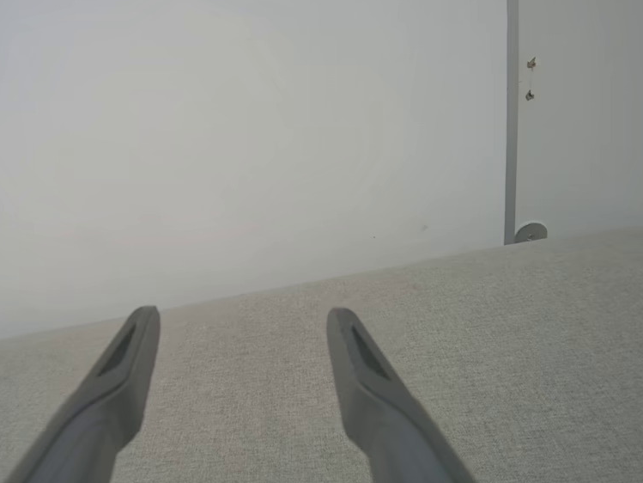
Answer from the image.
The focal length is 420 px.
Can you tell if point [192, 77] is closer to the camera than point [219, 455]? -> no
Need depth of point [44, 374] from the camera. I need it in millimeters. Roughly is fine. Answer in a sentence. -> Measured from the camera, point [44, 374] is 357 millimetres away.
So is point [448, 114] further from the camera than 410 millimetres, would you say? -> yes
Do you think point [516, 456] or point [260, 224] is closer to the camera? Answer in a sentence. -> Between point [516, 456] and point [260, 224], the one more in the foreground is point [516, 456].
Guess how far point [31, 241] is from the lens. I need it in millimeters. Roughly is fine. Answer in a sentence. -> The distance between the lens and point [31, 241] is 553 millimetres.
